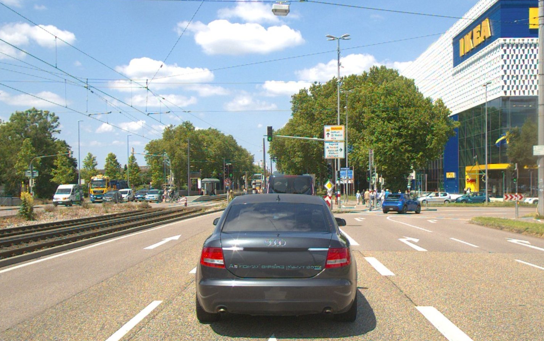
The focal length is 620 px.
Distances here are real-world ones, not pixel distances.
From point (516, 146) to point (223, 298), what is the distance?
7835 centimetres

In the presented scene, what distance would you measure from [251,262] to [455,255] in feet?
31.6

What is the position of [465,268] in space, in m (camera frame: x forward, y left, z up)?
(12.09, -3.85, -1.84)

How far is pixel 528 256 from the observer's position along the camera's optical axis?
14342mm

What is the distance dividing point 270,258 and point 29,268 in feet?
24.3

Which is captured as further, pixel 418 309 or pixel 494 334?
pixel 418 309

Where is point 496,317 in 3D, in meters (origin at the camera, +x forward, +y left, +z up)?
(7.28, -2.70, -1.69)

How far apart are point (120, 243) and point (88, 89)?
59.5 ft

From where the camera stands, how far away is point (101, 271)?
11543mm

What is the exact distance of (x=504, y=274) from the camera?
11.2 metres

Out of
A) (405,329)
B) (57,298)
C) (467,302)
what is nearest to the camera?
(405,329)

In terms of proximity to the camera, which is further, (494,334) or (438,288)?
(438,288)

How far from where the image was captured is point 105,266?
12.3 meters

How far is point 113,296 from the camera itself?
29.0 ft

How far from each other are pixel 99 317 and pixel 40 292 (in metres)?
2.56

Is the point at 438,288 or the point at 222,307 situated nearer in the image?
the point at 222,307

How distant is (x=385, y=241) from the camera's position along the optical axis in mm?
18096

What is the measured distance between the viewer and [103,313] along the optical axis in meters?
7.53

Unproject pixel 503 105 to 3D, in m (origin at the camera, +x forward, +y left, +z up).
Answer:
(33.74, -12.84, 3.42)

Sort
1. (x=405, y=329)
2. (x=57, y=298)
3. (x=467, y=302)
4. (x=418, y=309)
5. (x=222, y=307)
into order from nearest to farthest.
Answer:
(x=222, y=307), (x=405, y=329), (x=418, y=309), (x=467, y=302), (x=57, y=298)

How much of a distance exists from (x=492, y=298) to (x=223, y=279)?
433 centimetres

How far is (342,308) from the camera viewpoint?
633cm

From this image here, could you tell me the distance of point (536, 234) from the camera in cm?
2136
